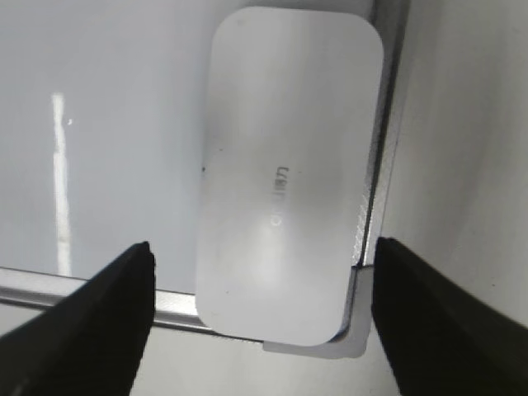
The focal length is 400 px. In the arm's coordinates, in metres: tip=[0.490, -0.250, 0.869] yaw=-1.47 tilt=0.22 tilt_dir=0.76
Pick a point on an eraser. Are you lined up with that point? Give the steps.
Eraser: at (289, 173)
Where the gripper would land: (275, 215)
Gap right in the image ~ 0.006 m
Gap up in the image ~ 0.018 m
Image right, in the arm's axes = (cos(yaw), sin(yaw)) = (cos(-1.47), sin(-1.47)) = (0.101, -0.995)
Image up, in the arm's axes = (-sin(yaw), cos(yaw)) = (0.995, 0.101)
Move = gap right * image right + gap up * image up = 0.006 * (0.101, -0.995) + 0.018 * (0.995, 0.101) = (0.019, -0.004) m
New position = tip + move = (0.490, -0.250) + (0.019, -0.004) = (0.509, -0.254) m
Length of the move = sqrt(0.019**2 + (-0.004)**2) = 0.019 m
Lined up (within 0.02 m)? 0.019 < 0.02, so yes
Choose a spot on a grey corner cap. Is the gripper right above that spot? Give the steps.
Grey corner cap: at (355, 338)
Where the gripper would land: (275, 215)
Gap right in the image ~ 0.037 m
Gap up in the image ~ -0.062 m
Image right, in the arm's axes = (cos(yaw), sin(yaw)) = (cos(-1.47), sin(-1.47)) = (0.101, -0.995)
Image up, in the arm's axes = (-sin(yaw), cos(yaw)) = (0.995, 0.101)
Move = gap right * image right + gap up * image up = 0.037 * (0.101, -0.995) + (-0.062) * (0.995, 0.101) = (-0.058, -0.043) m
New position = tip + move = (0.490, -0.250) + (-0.058, -0.043) = (0.432, -0.293) m
Length of the move = sqrt((-0.058)**2 + (-0.043)**2) = 0.072 m
Lined up (within 0.02 m)? 0.072 >= 0.02, so no
